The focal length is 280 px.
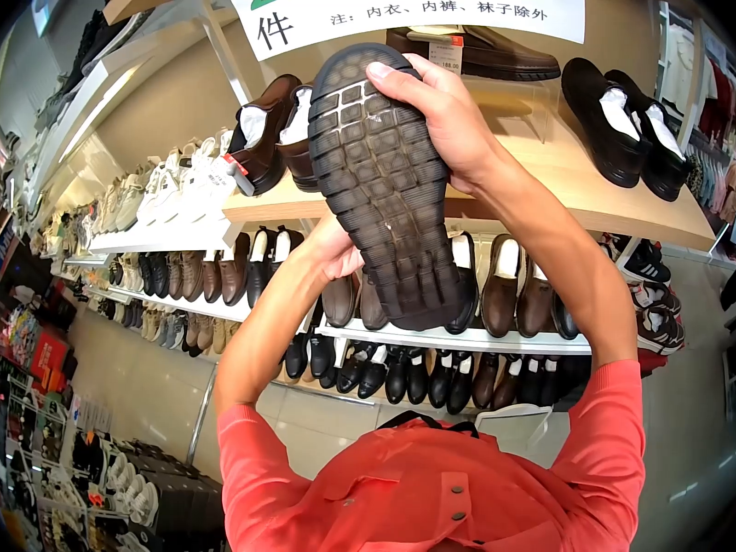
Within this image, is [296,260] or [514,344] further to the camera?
[514,344]

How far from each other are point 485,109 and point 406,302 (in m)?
0.42

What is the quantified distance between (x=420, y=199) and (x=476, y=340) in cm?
56.7

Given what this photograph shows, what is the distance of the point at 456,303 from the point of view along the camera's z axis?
265 mm

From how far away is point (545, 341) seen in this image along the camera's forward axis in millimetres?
656

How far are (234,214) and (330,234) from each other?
25.0 centimetres

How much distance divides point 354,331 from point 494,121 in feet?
2.04

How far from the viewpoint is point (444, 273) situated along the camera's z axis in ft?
0.79

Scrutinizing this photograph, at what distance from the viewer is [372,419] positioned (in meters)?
1.55

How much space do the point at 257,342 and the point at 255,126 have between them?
34.0cm

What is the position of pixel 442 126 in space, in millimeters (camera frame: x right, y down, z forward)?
(46, -93, 154)

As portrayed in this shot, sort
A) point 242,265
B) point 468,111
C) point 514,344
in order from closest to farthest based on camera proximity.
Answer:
point 468,111 → point 514,344 → point 242,265

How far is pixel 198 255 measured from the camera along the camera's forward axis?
37.58 inches

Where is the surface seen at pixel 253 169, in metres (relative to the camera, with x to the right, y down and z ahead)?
(-0.170, -0.159, 0.376)

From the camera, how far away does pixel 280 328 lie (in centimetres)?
30.4

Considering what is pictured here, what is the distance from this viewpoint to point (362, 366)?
1.24 m

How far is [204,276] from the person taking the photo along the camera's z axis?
0.97m

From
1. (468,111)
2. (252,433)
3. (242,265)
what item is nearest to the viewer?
(468,111)

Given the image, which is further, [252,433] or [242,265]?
[242,265]

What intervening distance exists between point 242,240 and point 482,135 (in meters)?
0.96

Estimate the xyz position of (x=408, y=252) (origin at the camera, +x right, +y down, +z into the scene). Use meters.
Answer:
(0.034, -0.020, 0.232)

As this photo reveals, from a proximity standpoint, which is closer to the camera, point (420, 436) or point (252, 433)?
point (252, 433)

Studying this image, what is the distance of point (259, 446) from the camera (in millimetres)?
247
